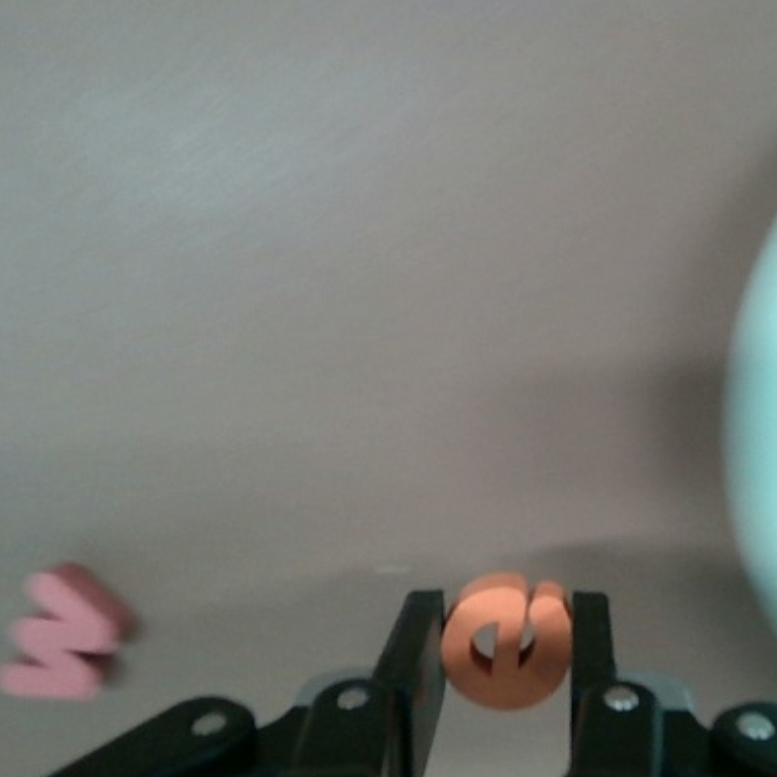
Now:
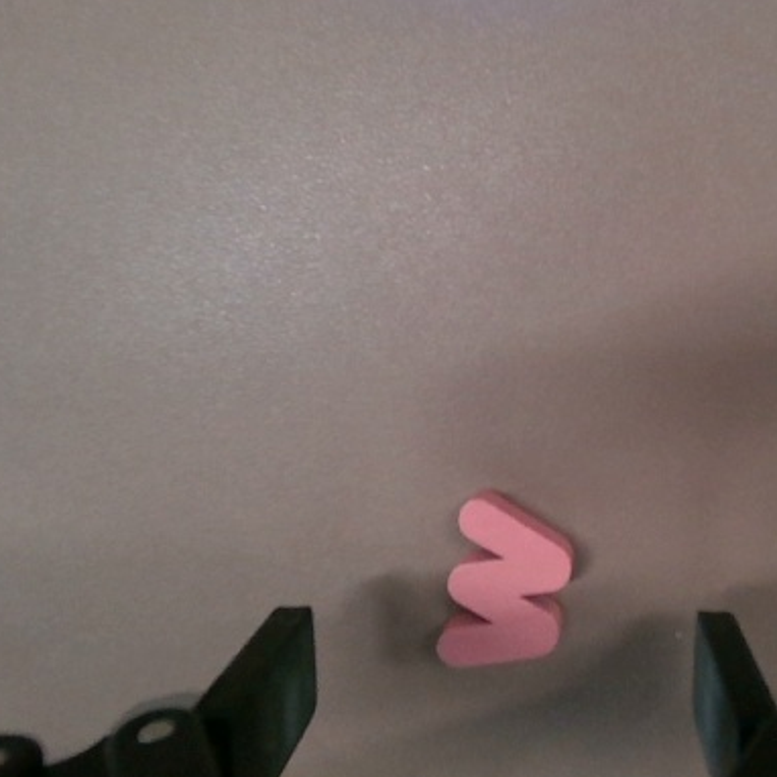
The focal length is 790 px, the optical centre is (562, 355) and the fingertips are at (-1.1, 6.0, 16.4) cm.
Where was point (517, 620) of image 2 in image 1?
[62, 667]
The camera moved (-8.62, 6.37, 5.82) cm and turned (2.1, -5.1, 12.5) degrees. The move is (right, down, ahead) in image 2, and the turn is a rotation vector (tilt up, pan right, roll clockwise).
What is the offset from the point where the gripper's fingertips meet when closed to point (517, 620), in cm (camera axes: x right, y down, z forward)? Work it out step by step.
Match in image 1: (62, 667)
Lens distortion: small
With the camera's turn undone = (62, 667) rotated by (-2.1, 5.1, -12.5) degrees = (226, 776)
Parallax in x = 226 - 517 = -291 px
Pixels from centre = 226 - 562 = -336 px
Depth = (focal length * move right - pixels from centre * move ahead) / parallax = (790 * (-8.62) - (-336) * 5.82) / (-291) = (-6809.8 - (-1955.52)) / (-291) = -4854.28 / (-291) = 16.7 cm
Right of the camera = (x - centre x) * depth / focal length = (517 - 562) * 16.7 / 790 = -1.0 cm
Down from the camera = (y - centre y) * depth / focal length = (620 - 355) * 16.7 / 790 = 5.6 cm
Offset = (right, down, depth) - fingertips = (-1.0, 5.6, 16.7) - (-1.1, 6.0, 16.4) = (0.1, -0.4, 0.3) cm
Between the fingers? yes
